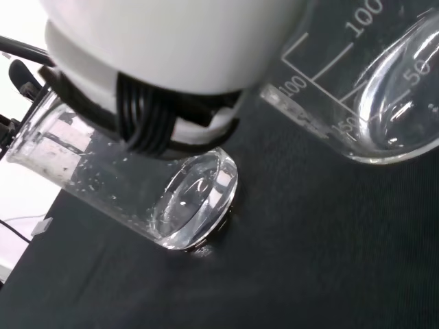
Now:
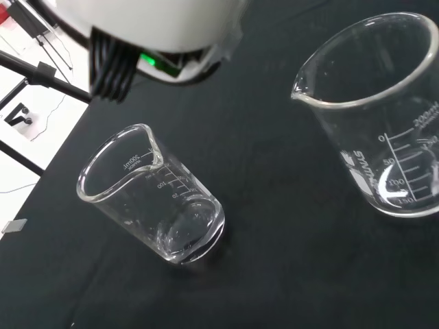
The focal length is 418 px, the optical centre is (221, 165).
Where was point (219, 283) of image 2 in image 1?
[230, 272]
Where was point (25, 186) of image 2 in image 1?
hidden
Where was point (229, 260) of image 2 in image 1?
[245, 237]
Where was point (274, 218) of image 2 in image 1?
[308, 168]
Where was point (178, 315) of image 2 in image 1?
[177, 323]
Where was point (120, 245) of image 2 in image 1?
[126, 234]
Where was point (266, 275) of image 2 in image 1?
[296, 253]
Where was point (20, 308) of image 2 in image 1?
[28, 319]
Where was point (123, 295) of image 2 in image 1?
[121, 298]
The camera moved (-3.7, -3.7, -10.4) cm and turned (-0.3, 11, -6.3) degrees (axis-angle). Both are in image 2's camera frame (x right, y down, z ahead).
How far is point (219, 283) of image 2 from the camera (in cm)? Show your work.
In image 1: (230, 272)
Lens distortion: small
Without the rotation = (230, 272) rotated by (0.3, -11, 6.3) degrees = (137, 267)
Shift in x = 137 - 219 = -82 px
Pixels from centre = 137 - 221 = -84 px
Depth = (focal length * move right - pixels from centre * move ahead) / shift = (418 * (-3.7) - (-84) * (-10.4)) / (-82) = (-1546.6 - 873.6) / (-82) = -2420.2 / (-82) = 29.5 cm
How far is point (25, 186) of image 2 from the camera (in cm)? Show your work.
In image 1: hidden, so can't triangulate
Depth by eye: about 152.4 cm
